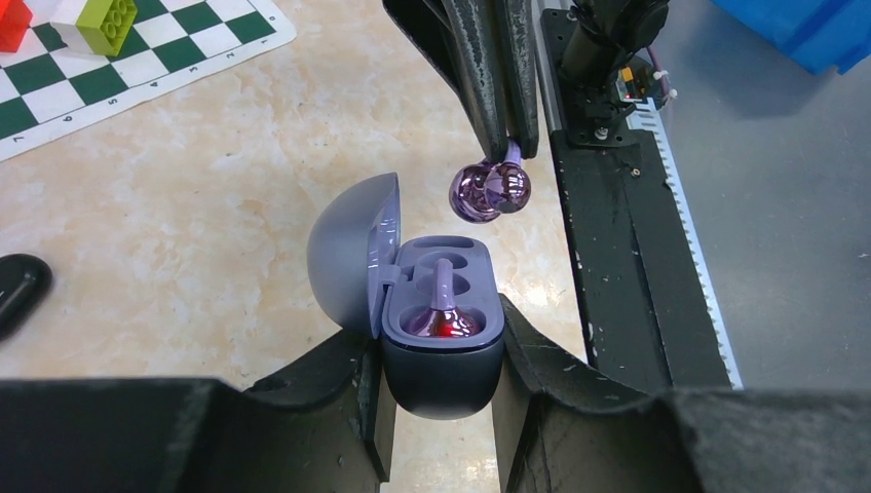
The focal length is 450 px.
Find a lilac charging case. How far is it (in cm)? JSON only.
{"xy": [370, 274], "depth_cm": 9.2}
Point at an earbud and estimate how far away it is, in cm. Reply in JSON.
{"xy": [491, 187], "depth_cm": 11.8}
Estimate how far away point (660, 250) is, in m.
0.412
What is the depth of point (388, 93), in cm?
44.6
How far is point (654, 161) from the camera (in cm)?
45.6
